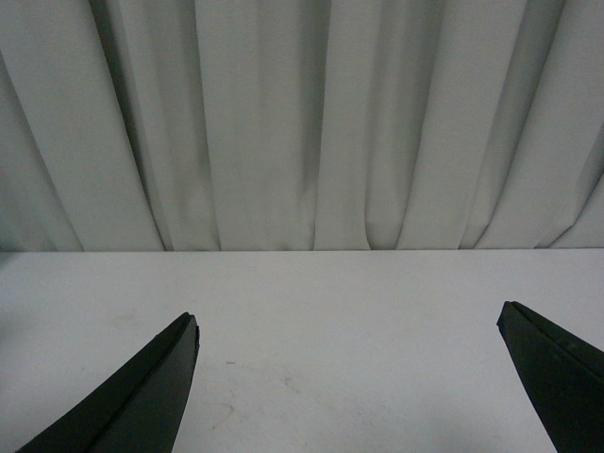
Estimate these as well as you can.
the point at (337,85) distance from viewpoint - 41.9 cm.
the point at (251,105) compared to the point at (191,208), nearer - The point at (251,105).
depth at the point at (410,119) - 46.9 cm.
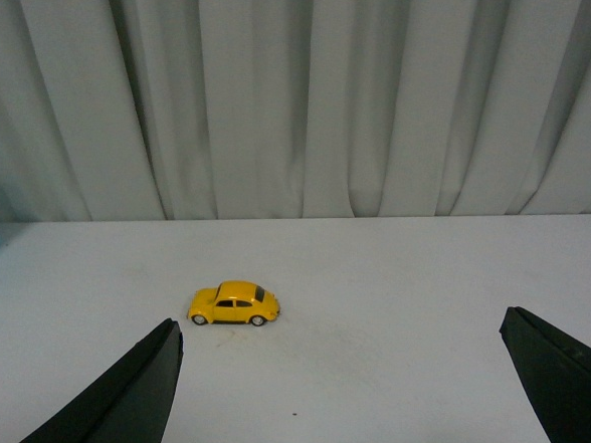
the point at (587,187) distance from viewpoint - 60.3 cm.
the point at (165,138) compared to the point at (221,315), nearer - The point at (221,315).
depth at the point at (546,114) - 55.4 cm.
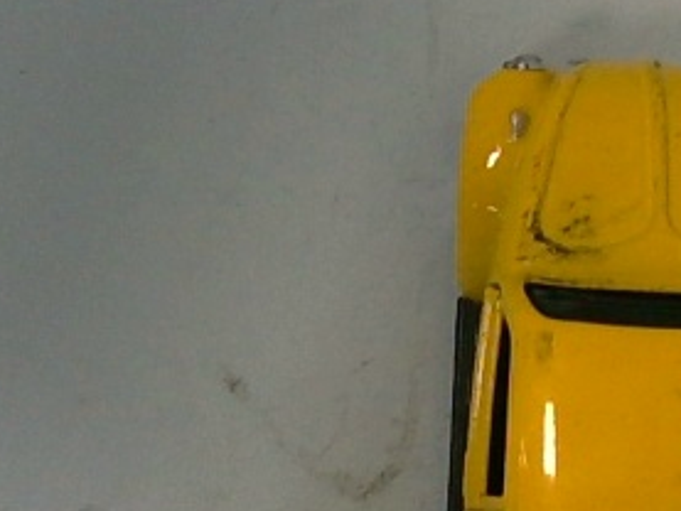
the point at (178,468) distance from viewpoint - 13.7 cm.
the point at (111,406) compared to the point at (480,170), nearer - The point at (480,170).
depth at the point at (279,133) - 14.8 cm.
